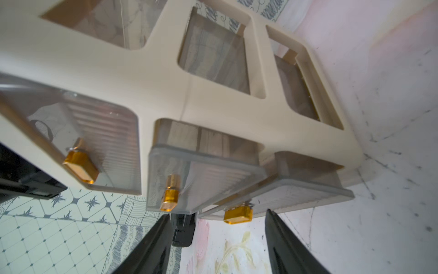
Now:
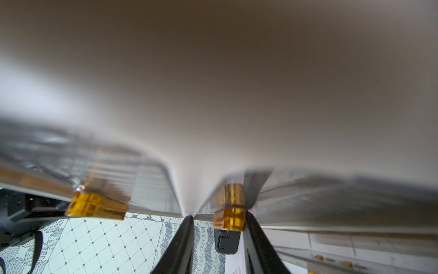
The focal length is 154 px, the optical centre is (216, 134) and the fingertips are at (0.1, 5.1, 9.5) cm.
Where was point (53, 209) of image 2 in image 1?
[14, 183]
